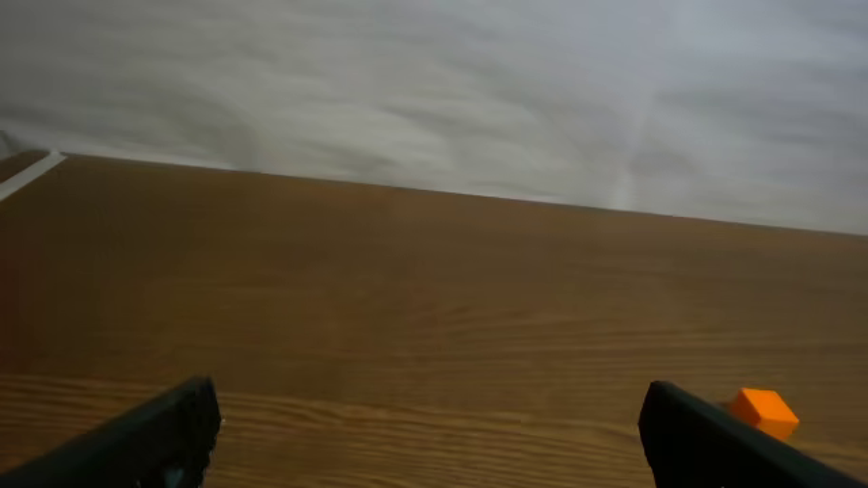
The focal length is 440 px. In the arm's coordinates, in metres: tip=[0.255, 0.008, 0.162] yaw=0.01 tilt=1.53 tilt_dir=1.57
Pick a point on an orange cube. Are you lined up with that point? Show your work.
Orange cube: at (764, 410)
Spot straight below the gripper: below the image
Offset right in the image ≈ 0.242 m
Offset up in the image ≈ 0.155 m
Image right, in the arm's axes = (cos(yaw), sin(yaw)) = (cos(0.01), sin(0.01)) = (1.000, 0.010)
Image up, in the arm's axes = (-sin(yaw), cos(yaw)) = (-0.010, 1.000)
Move = offset right · image right + offset up · image up = 0.242 · (1.000, 0.010) + 0.155 · (-0.010, 1.000) = (0.240, 0.157) m
New position = tip + move = (0.255, 0.008) + (0.240, 0.157) = (0.495, 0.165) m
Length of the move = √(0.240² + 0.157²) = 0.287 m
Lined up (within 0.02 m)? 0.287 ≥ 0.02, so no
